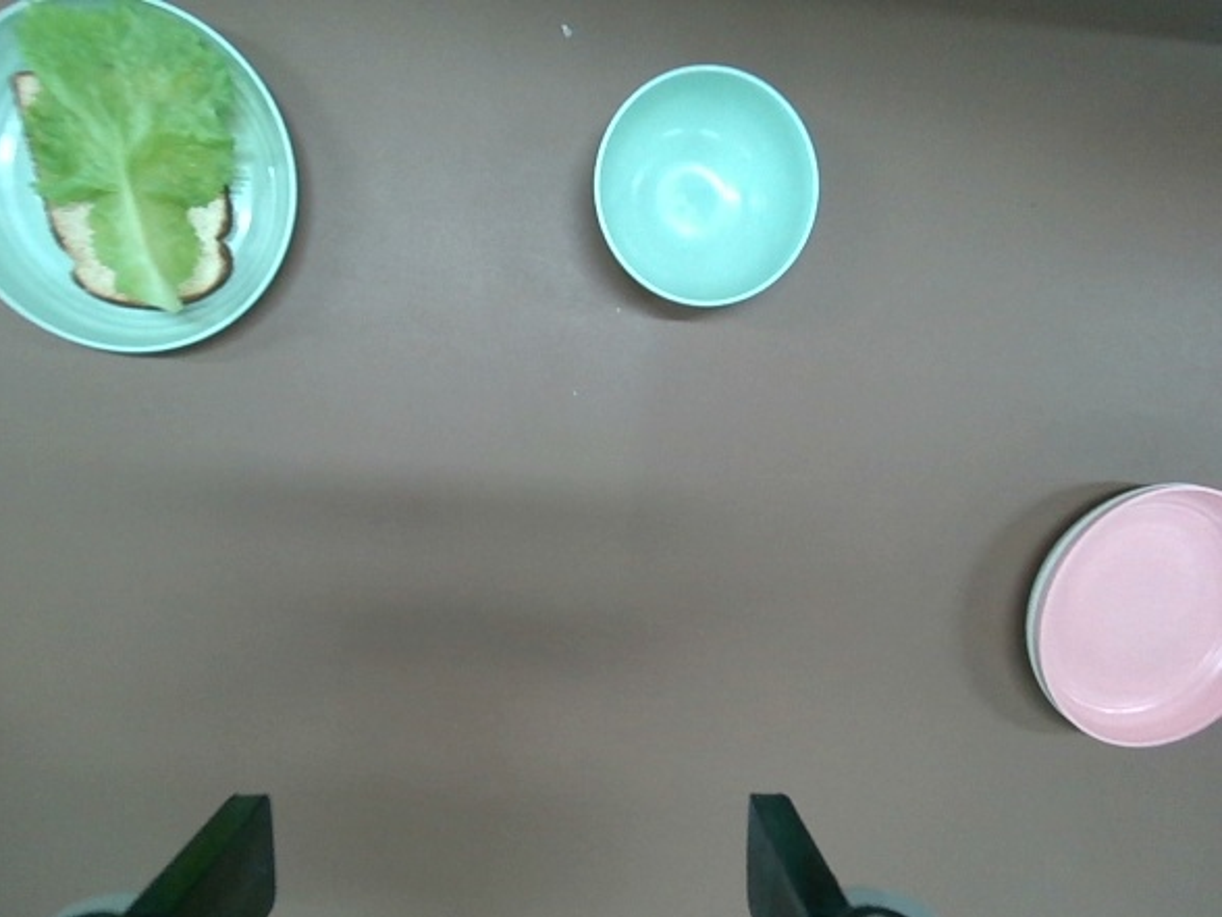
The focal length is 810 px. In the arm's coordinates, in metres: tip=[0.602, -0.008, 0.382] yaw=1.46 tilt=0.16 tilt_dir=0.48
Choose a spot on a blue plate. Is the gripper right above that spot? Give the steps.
Blue plate: pixel (707, 177)
Spot straight below the gripper: (496, 477)
Gap right in the image: about 0.140 m
Gap up in the image: about 0.187 m
Image right, in the arm's axes = (cos(yaw), sin(yaw)) = (cos(1.46), sin(1.46)) = (0.111, 0.994)
Image up, in the arm's axes = (-sin(yaw), cos(yaw)) = (-0.994, 0.111)
Move = gap right * image right + gap up * image up = 0.140 * (0.111, 0.994) + 0.187 * (-0.994, 0.111) = (-0.170, 0.160) m
Target = tip + move = (0.602, -0.008) + (-0.170, 0.160) = (0.432, 0.152) m
Distance to move = sqrt((-0.170)^2 + 0.160^2) = 0.233 m
Lined up (within 0.02 m)? 0.233 >= 0.02, so no
